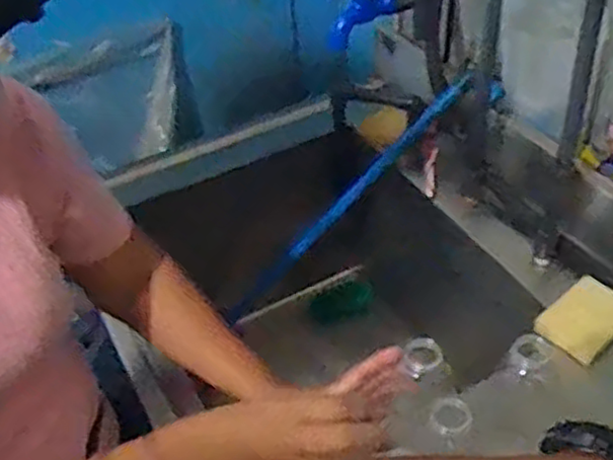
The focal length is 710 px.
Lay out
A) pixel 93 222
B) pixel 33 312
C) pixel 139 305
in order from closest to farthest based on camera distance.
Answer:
pixel 33 312 → pixel 93 222 → pixel 139 305

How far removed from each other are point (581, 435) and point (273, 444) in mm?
190

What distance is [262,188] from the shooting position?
1.148m

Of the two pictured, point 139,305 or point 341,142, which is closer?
point 139,305

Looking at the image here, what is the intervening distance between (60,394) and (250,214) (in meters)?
0.519

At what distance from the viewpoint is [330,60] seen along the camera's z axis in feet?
4.019

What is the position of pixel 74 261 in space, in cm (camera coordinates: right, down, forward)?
(-23.7, 3.3, 73.1)

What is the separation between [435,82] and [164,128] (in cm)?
47.3

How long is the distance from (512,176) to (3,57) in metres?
0.738

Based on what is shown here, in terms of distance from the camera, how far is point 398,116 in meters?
1.122

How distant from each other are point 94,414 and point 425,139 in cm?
61.1

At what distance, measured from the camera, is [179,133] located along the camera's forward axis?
126.9 cm

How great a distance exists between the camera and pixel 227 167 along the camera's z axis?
1.100 m

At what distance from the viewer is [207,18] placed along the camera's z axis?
46.47 inches

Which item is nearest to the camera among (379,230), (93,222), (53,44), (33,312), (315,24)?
(33,312)

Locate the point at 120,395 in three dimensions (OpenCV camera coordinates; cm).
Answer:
(-24.7, 21.9, 94.4)

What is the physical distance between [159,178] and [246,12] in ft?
1.112

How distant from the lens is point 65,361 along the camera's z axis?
71.2 centimetres

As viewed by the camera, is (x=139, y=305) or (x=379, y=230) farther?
(x=379, y=230)

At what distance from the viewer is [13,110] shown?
0.634 metres

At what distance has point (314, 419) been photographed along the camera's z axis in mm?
454

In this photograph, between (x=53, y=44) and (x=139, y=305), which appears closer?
(x=139, y=305)

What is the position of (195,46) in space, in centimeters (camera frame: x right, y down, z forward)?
(-18.7, -30.9, 119.1)
